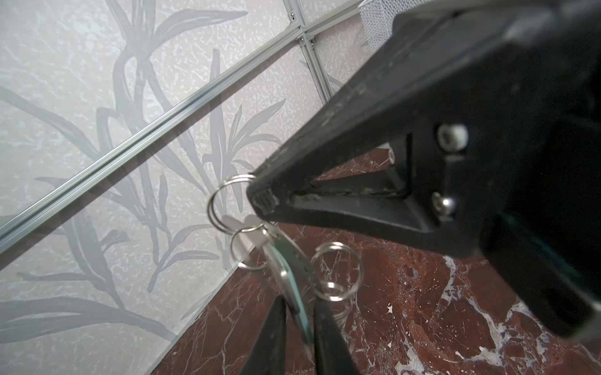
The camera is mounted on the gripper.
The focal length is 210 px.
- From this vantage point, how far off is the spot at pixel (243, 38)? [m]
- Approx. 0.559 m
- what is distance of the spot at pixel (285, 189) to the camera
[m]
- Approx. 0.072 m
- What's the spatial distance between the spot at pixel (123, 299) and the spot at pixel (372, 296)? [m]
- Approx. 0.544 m
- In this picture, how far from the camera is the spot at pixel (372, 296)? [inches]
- Approx. 15.5 in
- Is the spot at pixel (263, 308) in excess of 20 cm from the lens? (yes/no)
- Yes
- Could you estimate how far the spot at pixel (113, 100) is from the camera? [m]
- Approx. 0.417 m
